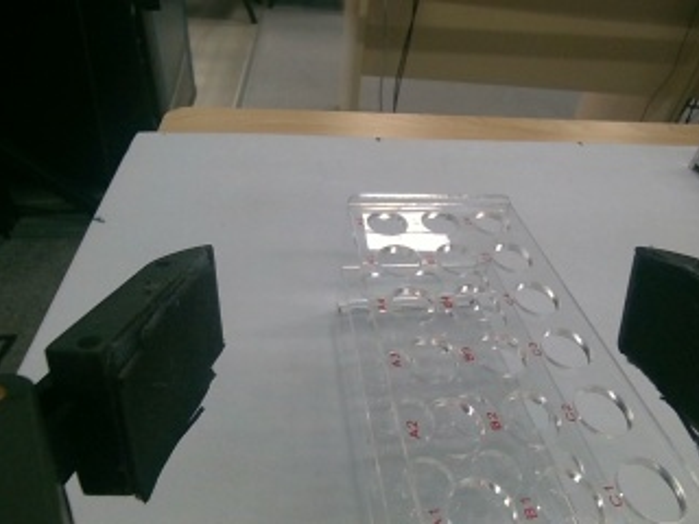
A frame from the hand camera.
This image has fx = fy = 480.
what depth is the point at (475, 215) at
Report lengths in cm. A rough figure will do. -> 21
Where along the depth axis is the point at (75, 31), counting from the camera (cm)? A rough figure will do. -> 109
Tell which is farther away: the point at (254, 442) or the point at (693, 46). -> point at (693, 46)
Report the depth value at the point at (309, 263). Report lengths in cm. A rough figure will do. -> 29
